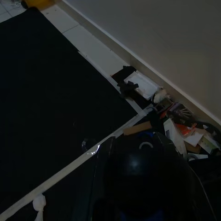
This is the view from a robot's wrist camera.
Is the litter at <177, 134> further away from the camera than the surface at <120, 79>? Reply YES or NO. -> NO
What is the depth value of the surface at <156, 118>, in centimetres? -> 87.8 centimetres
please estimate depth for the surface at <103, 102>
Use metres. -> 0.966 metres
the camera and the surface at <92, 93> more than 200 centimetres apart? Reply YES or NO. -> NO
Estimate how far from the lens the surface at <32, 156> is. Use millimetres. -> 854 millimetres
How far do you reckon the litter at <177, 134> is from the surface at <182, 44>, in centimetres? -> 36.0 centimetres
